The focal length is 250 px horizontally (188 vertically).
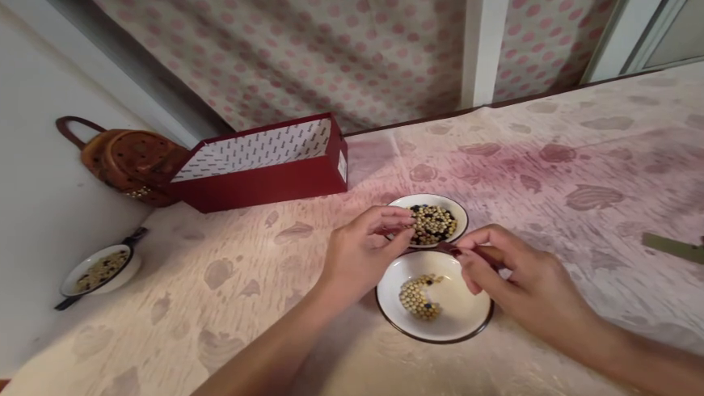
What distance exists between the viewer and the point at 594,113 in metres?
0.46

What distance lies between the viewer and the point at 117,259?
0.45 metres

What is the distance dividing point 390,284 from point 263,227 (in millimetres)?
269

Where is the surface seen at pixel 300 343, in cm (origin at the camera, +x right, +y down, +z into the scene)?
(-4.5, 17.2, 23.0)

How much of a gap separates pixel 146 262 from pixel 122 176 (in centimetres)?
24.4

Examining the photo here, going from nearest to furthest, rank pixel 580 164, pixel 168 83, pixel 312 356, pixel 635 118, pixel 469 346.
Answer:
1. pixel 469 346
2. pixel 312 356
3. pixel 580 164
4. pixel 635 118
5. pixel 168 83

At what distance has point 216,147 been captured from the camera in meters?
0.60

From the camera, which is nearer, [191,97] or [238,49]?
[238,49]

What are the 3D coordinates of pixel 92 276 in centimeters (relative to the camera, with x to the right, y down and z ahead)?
(-43.3, 17.3, 42.5)

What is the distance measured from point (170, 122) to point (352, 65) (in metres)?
0.51

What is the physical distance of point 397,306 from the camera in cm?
27.5

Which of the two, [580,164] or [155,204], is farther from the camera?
[155,204]

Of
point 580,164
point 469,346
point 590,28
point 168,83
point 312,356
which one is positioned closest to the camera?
point 469,346

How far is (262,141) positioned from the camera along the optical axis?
1.926 feet

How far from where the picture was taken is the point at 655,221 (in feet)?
0.97

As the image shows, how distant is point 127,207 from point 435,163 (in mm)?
657

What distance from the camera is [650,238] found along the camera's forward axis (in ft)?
0.92

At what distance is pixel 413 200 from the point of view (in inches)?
14.21

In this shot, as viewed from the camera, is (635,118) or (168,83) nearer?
(635,118)

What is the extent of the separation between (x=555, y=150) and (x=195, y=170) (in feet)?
2.27

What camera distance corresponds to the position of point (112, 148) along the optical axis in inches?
20.08

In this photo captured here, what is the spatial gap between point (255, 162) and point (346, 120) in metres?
0.32

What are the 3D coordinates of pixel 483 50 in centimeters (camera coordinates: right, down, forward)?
(26.2, -39.1, 49.5)
